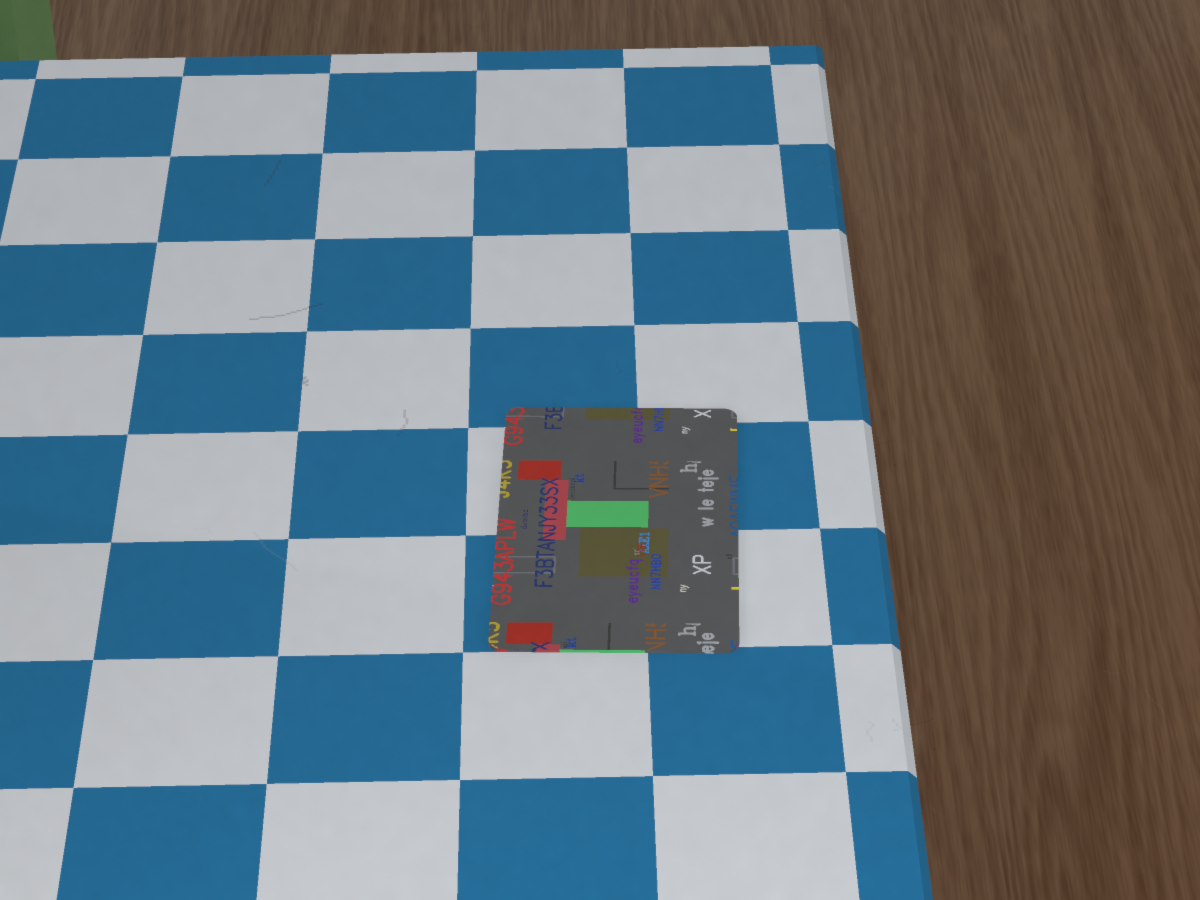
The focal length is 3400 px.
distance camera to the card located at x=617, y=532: 761 mm
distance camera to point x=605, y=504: 769 mm
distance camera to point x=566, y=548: 757 mm
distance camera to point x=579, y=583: 747 mm
